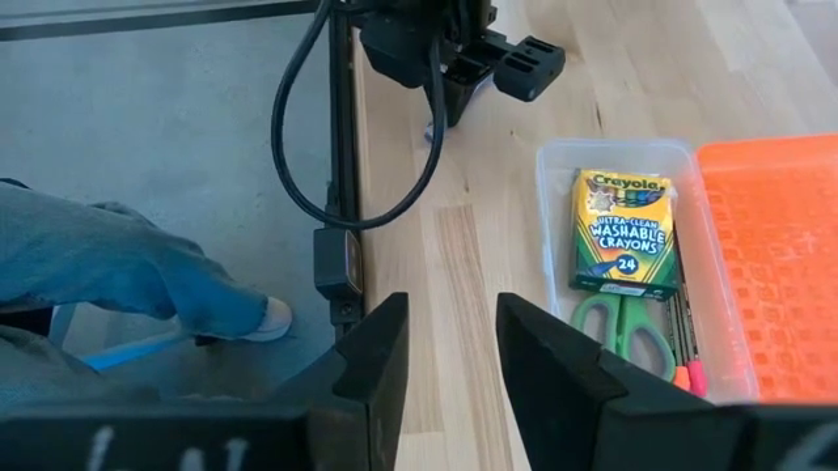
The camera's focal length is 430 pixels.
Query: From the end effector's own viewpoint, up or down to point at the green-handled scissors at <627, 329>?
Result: Down.
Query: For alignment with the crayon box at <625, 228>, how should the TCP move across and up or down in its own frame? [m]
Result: Right 0.149m, then down 0.053m.
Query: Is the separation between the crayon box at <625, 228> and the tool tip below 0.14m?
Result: No.
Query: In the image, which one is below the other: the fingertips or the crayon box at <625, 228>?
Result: The fingertips.
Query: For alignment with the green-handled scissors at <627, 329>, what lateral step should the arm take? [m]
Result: Right 0.150m.
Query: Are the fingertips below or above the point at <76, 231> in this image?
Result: Below.
